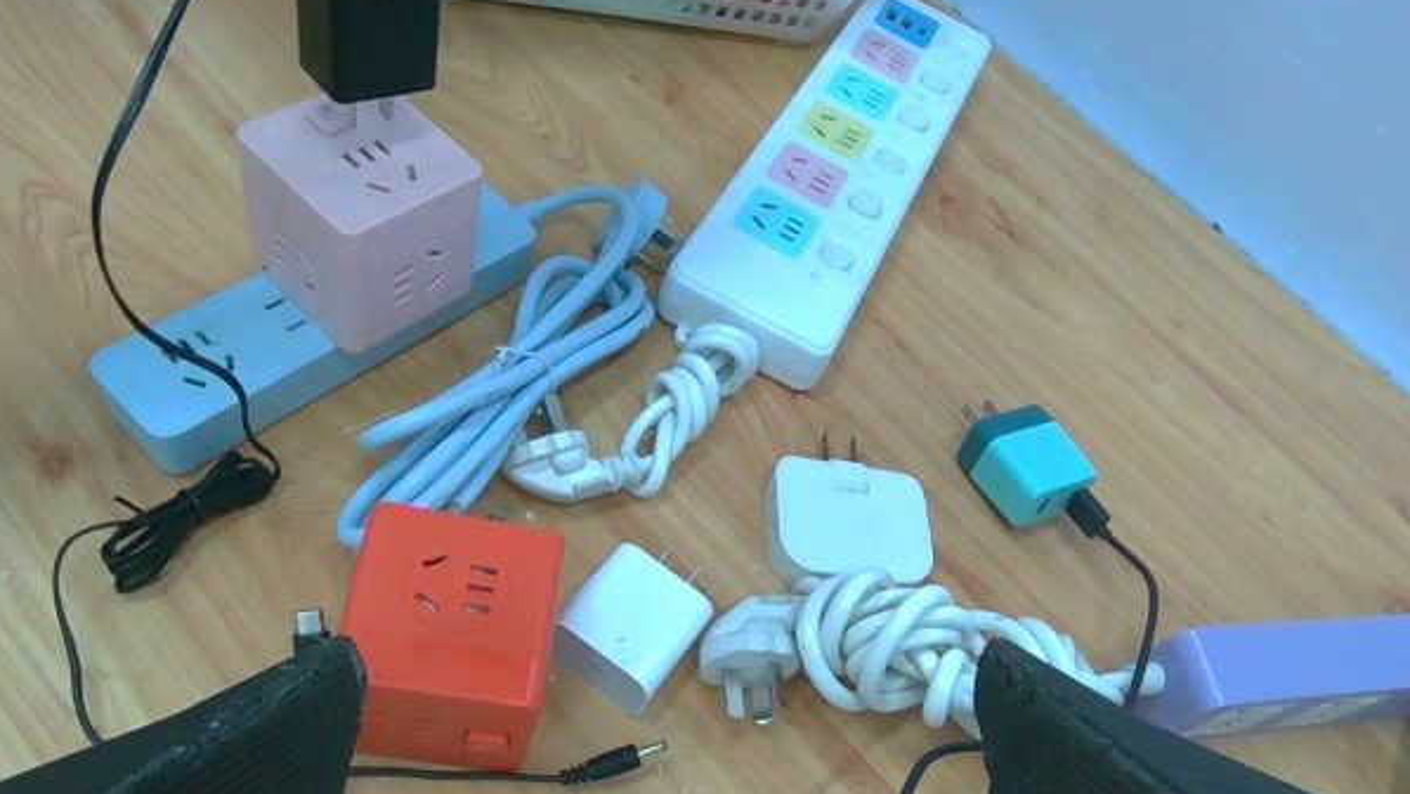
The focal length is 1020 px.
width of the adapter @ (447, 620)?
(A) 57mm
(B) 83mm
A
How far from the camera would you say the black plug @ (357, 15) is?
(A) 287mm
(B) 534mm
A
Estimate depth: the adapter @ (447, 620).
(A) 290mm
(B) 138mm
A
